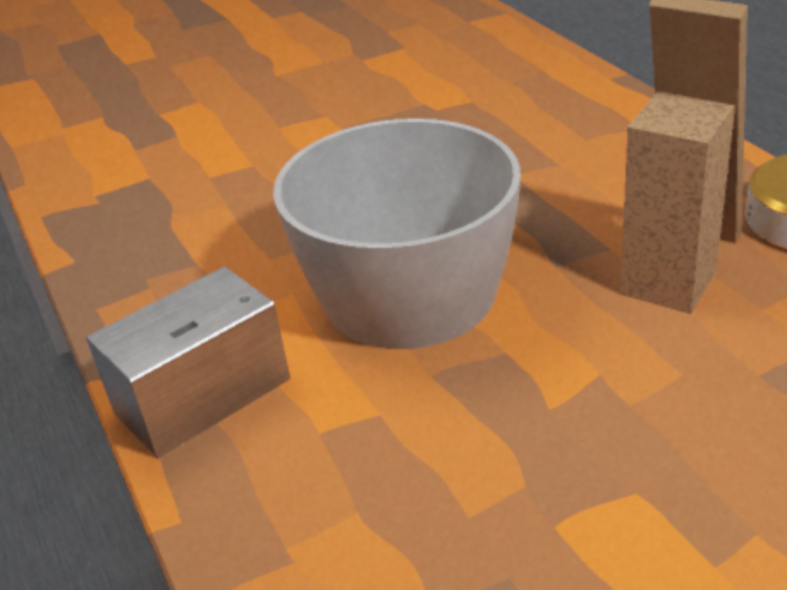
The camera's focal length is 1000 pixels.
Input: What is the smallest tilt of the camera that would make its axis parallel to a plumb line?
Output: Approx. 53 deg.
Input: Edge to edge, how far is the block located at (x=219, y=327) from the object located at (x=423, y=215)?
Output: Approx. 1.3 in.
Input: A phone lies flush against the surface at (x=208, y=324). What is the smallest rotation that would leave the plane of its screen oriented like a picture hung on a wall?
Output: Approx. 90 deg.
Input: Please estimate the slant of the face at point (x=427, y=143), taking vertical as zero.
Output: Approx. 7 deg.
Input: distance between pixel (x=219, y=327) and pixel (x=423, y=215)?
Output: Approx. 7.6 in.
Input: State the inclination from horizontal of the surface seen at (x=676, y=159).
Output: Approx. 90 deg.
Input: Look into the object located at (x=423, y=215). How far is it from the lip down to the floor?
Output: Approx. 3.5 in.
